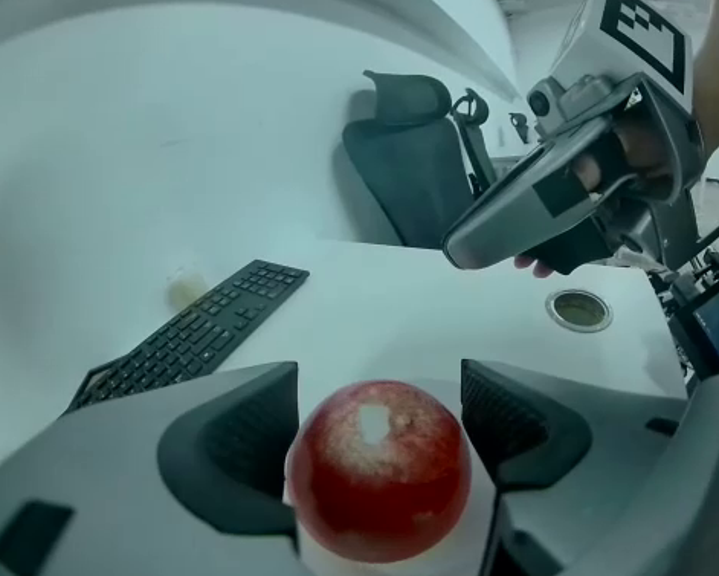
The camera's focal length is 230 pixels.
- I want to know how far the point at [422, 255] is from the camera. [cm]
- around 37.9 cm
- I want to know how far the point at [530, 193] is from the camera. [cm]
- around 7.8 cm
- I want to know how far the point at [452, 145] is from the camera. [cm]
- around 73.5 cm
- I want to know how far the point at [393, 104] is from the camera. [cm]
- around 51.5 cm
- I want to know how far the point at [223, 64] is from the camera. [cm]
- around 30.3 cm
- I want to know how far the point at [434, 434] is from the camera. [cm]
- around 7.2 cm
